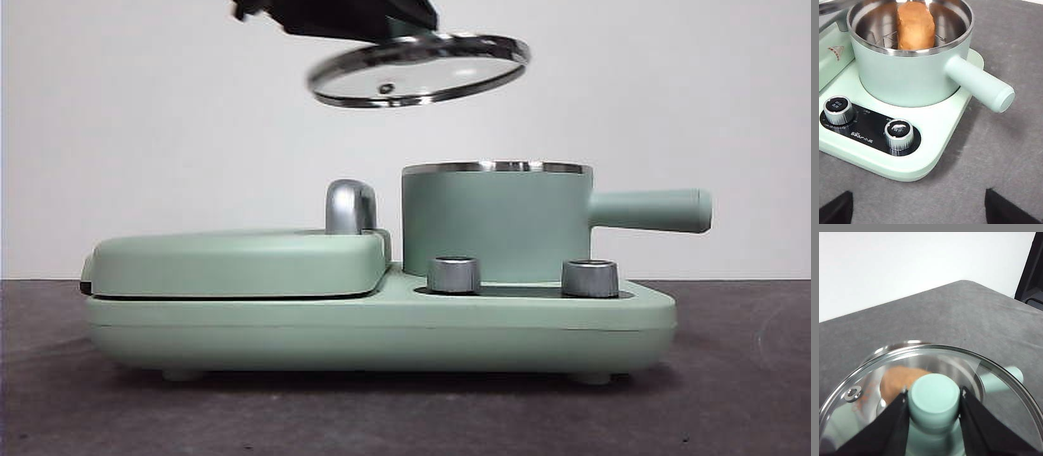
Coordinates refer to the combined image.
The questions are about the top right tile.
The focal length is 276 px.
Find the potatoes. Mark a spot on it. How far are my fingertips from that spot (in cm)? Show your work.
Where the fingertips would meet: pixel (920, 199), depth ~ 12.3 cm
Potatoes: pixel (914, 24), depth ~ 34.3 cm
Forward = object depth - fingertip depth = 34.3 - 12.3 = 22.0 cm
Right of the fingertips ~ -0.5 cm
Down from the fingertips ~ -16.3 cm
Straight-line distance = sqrt(forward**2 + right**2 + down**2) = sqrt(22.0**2 + (-0.5)**2 + (-16.3)**2) = 27.4 cm
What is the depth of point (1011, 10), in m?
0.629
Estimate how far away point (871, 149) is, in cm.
32.0
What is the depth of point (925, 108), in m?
0.362
